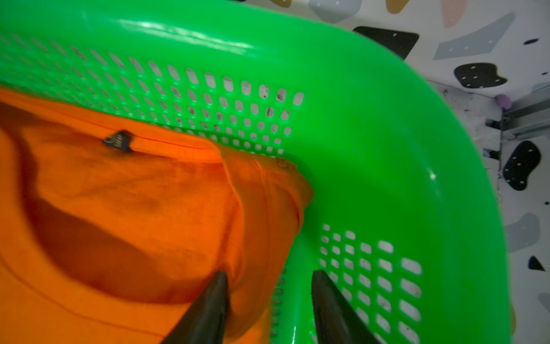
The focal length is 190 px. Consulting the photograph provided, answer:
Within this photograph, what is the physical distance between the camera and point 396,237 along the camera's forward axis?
8.0 cm

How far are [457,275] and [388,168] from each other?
3.7 cm

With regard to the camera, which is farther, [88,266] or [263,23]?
[88,266]

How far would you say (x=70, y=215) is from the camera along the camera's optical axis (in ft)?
0.322

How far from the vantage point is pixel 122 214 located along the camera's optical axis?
9.7 centimetres

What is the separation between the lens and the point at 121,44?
2.89 inches

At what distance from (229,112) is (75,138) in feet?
0.307

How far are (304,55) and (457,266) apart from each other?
0.266ft

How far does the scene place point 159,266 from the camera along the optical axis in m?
0.097

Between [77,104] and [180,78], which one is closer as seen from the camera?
[180,78]

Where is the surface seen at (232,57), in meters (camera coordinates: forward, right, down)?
(0.071, -0.014, -0.039)

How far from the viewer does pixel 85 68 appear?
0.085 meters

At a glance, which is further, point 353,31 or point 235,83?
point 353,31

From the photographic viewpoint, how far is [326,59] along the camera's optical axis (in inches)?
2.64

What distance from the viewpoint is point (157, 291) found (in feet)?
0.306

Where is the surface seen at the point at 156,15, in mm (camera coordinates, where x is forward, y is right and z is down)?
(68, -40, -51)

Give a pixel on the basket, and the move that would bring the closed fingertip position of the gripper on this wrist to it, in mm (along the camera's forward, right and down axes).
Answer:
[190, 32], offset (-27, -29, -97)

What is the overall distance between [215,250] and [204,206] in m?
0.021
